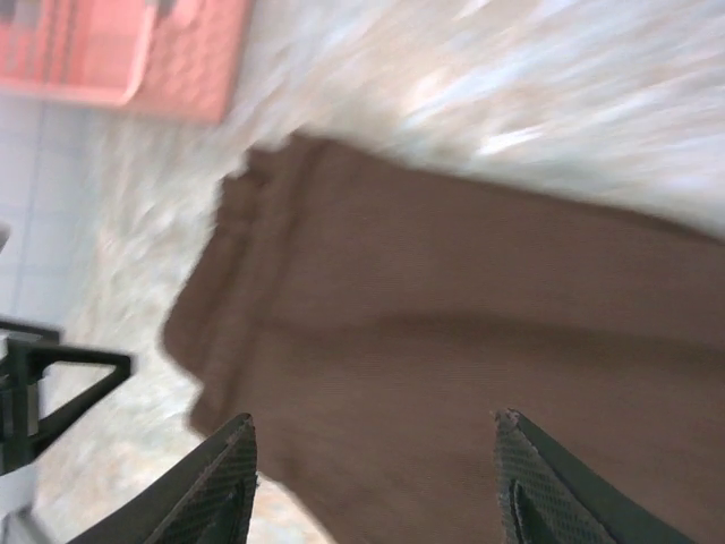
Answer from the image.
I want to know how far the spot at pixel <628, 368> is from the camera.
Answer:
19.4 cm, roughly.
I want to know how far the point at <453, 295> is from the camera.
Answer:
I'd say 23.8 cm.
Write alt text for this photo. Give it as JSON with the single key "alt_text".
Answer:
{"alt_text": "A blurry view of a brown cloth on a mottled stone-look surface, with black gripper fingers at the bottom and part of a reddish-pink plastic item at the top left."}
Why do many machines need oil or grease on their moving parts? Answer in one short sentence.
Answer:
It reduces friction and wear between the parts.
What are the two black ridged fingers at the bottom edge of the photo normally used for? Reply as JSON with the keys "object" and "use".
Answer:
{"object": "gripper fingers", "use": "grasping and holding things"}
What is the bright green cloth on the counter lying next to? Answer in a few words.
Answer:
The cloth is brown, not green; it's near a reddish-pink plastic item.
